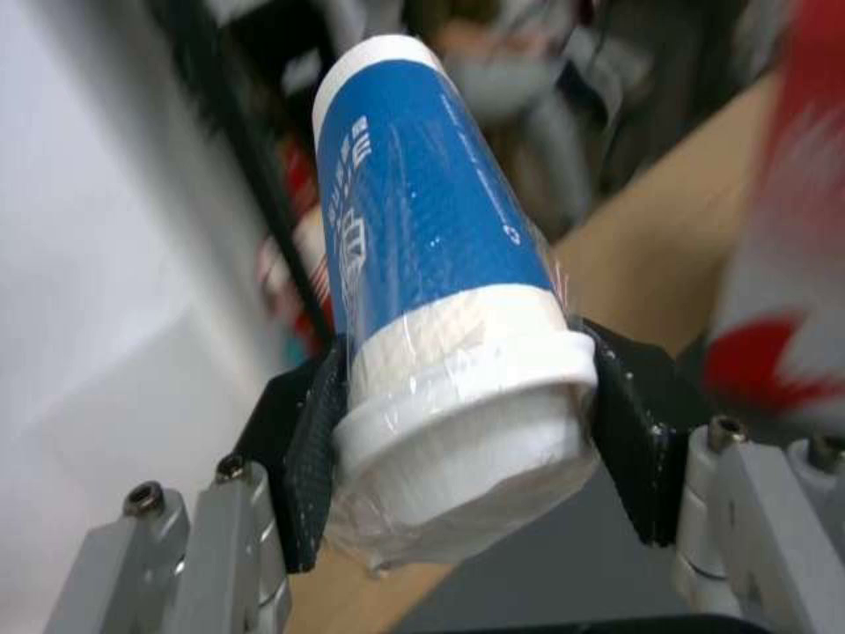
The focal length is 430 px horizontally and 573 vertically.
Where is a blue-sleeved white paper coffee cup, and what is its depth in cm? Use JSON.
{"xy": [467, 362], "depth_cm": 9.3}
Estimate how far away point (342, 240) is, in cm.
13.1
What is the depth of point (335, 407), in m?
0.111
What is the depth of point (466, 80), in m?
1.261
